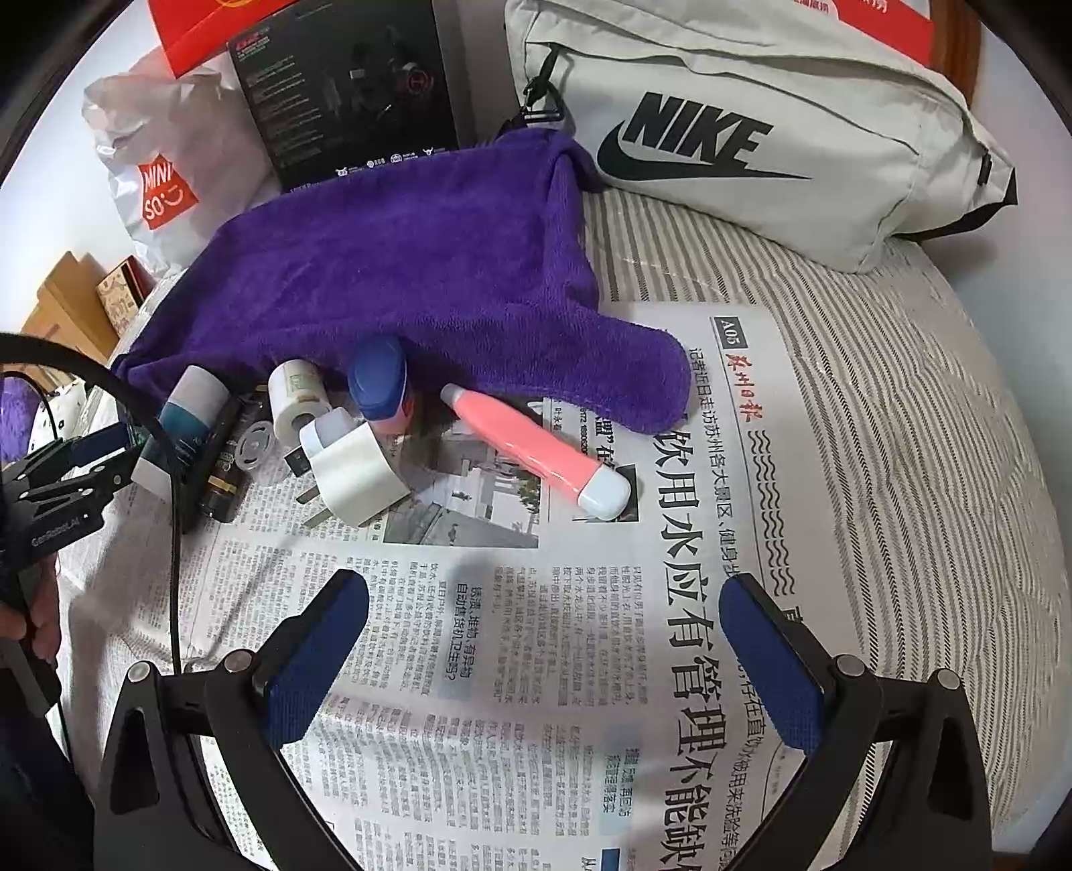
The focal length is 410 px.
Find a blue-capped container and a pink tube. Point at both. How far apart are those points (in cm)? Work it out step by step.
Blue-capped container: pixel (377, 379), depth ≈ 14.4 cm
Pink tube: pixel (593, 485), depth ≈ 14.2 cm
Gap across the image ≈ 8.9 cm
Depth gap = 14.4 - 14.2 = 0.2 cm
Distance = √(gap across the image² + depth gap²) = √(8.9² + 0.2²) = 8.9 cm
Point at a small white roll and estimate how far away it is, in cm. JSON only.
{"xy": [295, 388], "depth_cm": 15.4}
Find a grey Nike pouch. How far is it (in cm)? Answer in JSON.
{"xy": [731, 140], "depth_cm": 17.6}
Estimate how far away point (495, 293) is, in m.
0.203
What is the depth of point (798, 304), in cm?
19.7
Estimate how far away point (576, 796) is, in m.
0.097
